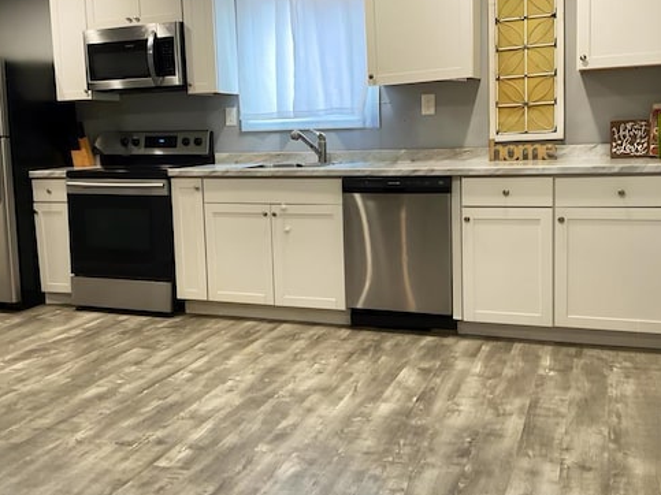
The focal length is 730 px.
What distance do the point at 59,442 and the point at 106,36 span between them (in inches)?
111

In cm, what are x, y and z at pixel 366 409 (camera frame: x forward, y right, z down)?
(287, 14, 63)

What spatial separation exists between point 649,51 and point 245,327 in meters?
2.50

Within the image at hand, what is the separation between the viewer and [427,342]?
12.1 ft

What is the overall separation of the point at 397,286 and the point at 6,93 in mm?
2737

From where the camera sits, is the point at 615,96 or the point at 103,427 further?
the point at 615,96

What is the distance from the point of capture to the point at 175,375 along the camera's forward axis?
131 inches

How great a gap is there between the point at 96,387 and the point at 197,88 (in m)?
2.04

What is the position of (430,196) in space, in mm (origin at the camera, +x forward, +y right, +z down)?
(3661, 500, -258)

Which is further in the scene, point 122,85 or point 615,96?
point 122,85

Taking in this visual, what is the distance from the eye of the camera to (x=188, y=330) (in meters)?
4.08

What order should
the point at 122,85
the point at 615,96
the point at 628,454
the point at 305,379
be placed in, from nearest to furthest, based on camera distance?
the point at 628,454 → the point at 305,379 → the point at 615,96 → the point at 122,85

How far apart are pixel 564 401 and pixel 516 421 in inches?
11.8

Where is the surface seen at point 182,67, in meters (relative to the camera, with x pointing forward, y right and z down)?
(4.40, -0.91, -1.10)

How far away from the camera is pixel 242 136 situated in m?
4.70

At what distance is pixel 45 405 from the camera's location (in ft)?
9.82

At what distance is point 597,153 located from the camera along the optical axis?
3.90 meters

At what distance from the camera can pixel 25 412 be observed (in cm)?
293

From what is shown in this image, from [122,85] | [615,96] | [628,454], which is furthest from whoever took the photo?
[122,85]

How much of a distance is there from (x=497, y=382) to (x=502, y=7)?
6.77ft

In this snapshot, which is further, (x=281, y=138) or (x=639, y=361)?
(x=281, y=138)

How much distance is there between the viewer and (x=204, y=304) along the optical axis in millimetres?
4414

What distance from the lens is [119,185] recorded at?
440 centimetres
